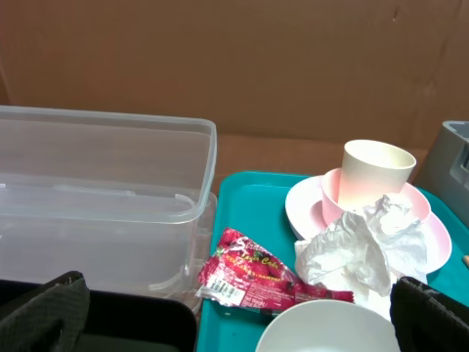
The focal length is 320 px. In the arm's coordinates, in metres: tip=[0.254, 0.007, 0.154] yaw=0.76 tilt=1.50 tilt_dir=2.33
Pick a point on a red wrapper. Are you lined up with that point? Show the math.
Red wrapper: at (247, 280)
Going straight down, the gripper lands: below the image
Offset right in the image ≈ 0.018 m
Offset up in the image ≈ 0.133 m
Image right, in the arm's axes = (cos(yaw), sin(yaw)) = (cos(0.76), sin(0.76)) = (0.725, 0.689)
Image up, in the arm's axes = (-sin(yaw), cos(yaw)) = (-0.689, 0.725)
Move = offset right × image right + offset up × image up = 0.018 × (0.725, 0.689) + 0.133 × (-0.689, 0.725) = (-0.079, 0.109) m
Goal = tip + move = (0.254, 0.007) + (-0.079, 0.109) = (0.175, 0.116) m
Distance to move = √((-0.079)² + 0.109²) = 0.135 m
Lined up (within 0.02 m)? 0.135 ≥ 0.02, so no
